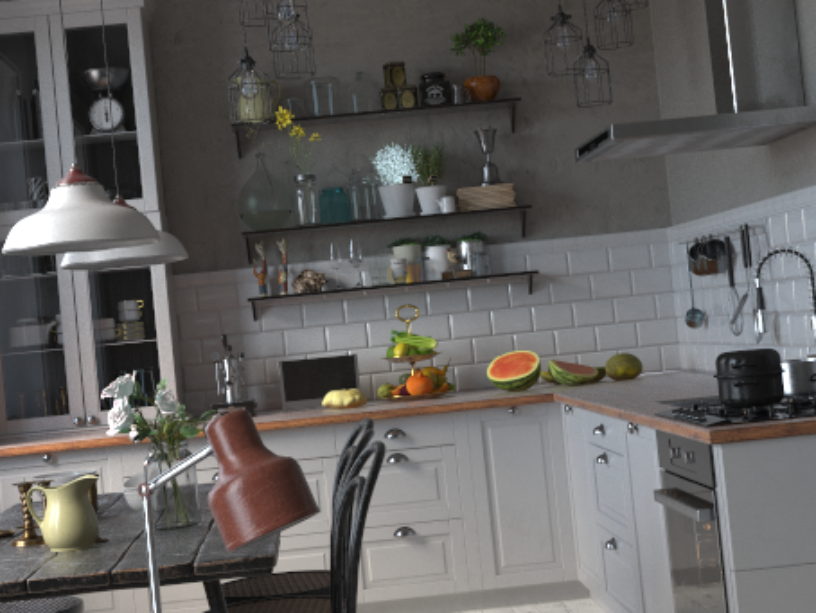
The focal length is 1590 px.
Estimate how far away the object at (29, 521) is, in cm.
407.1
